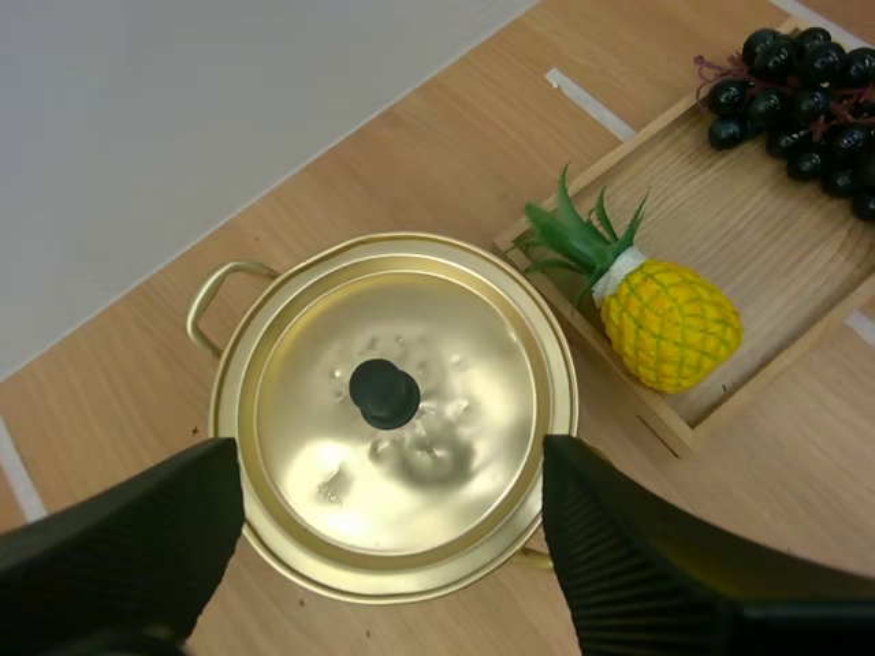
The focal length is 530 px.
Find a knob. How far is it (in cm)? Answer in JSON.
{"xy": [384, 392], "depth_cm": 21.8}
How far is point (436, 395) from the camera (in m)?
0.239
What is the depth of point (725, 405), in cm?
27.5
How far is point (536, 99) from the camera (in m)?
0.382
